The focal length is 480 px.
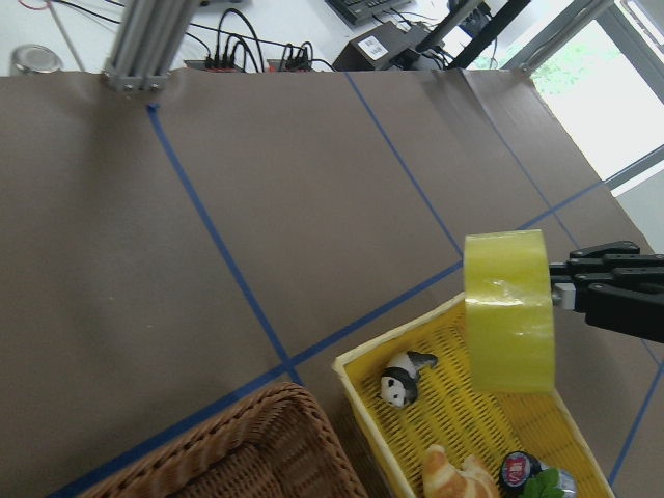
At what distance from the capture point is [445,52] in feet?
4.041

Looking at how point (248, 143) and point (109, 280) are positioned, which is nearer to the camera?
point (109, 280)

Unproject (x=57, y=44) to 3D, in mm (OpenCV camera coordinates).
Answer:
(-375, -283, 656)

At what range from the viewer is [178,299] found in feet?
1.578

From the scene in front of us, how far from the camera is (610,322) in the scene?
33.2 cm

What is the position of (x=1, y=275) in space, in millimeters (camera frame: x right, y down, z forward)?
(-278, 21, 403)

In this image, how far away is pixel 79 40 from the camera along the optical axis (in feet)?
2.228

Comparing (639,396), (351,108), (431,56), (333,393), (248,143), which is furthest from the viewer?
(431,56)

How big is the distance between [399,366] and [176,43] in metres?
0.446

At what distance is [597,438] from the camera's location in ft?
2.495

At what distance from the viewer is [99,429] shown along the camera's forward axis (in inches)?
15.31

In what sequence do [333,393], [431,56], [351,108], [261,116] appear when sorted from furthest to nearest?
1. [431,56]
2. [351,108]
3. [261,116]
4. [333,393]

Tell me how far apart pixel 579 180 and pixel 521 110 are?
0.771 feet

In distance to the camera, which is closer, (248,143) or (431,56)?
(248,143)

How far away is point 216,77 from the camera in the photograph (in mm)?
664

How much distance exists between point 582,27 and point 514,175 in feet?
1.875

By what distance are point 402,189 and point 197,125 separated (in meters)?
0.340

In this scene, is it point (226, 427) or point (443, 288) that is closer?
point (226, 427)

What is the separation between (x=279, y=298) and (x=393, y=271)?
0.198 meters

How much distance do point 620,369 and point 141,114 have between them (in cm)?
92.2

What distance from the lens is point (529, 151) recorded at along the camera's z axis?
1.152 metres

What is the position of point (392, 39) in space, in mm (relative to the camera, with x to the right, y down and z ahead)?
(140, -488, 1112)

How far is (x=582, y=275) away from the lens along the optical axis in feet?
1.162
